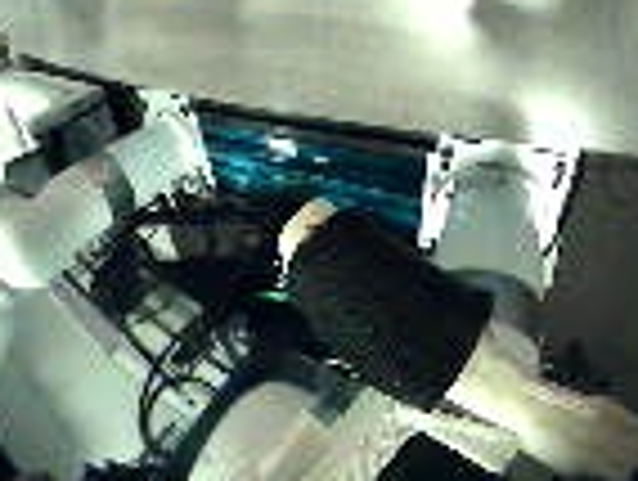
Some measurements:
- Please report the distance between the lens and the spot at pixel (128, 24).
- 0.278 metres.
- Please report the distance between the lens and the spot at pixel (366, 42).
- 0.190 metres.
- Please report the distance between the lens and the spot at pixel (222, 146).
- 0.463 metres.
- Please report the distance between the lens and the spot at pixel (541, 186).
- 0.285 metres.
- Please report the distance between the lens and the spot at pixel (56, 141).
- 1.305 metres.
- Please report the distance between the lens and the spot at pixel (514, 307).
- 0.211 metres.
